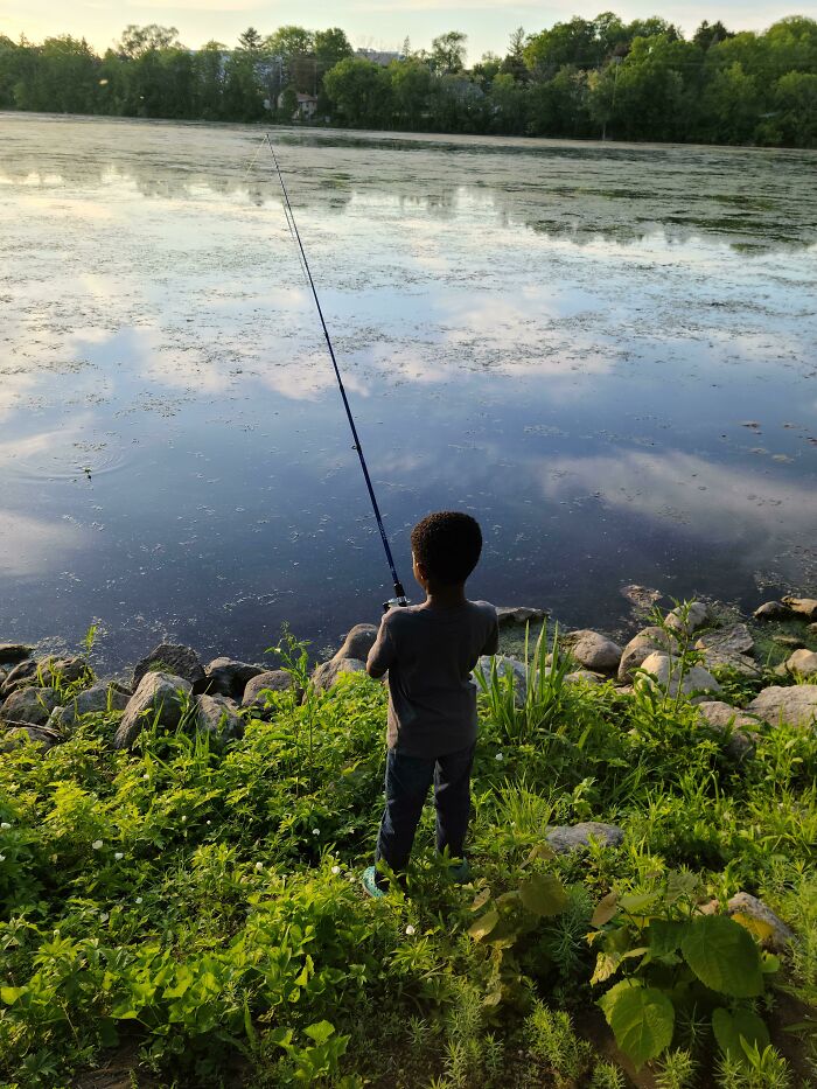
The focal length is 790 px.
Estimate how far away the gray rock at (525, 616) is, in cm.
474.2
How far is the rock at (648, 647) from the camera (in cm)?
431.2
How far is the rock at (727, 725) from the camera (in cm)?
344.9
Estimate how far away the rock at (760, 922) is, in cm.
227.5
